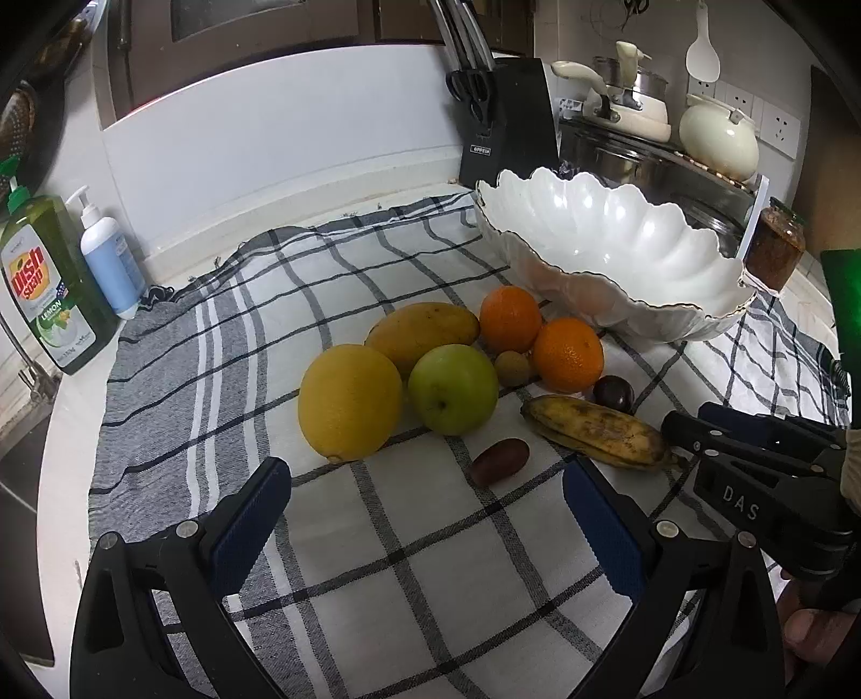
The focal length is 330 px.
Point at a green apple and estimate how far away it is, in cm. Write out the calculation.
Location: (452, 387)
Endpoints: (440, 346), (468, 433)
Size in the image = sqrt((468 - 440)^2 + (433 - 346)^2) = 91 px
True size ≈ 4.7 cm
Distance from the camera = focal length * true size / size in the image = 330 * 4.7 / 91 = 17.0 cm
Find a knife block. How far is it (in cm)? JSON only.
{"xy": [506, 119], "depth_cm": 35.4}
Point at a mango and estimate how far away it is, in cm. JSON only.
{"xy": [423, 331], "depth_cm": 19.7}
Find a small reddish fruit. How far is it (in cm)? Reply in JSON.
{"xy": [501, 461], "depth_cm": 15.8}
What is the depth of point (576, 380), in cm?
18.2
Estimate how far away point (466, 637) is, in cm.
11.2
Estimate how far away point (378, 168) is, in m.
0.428
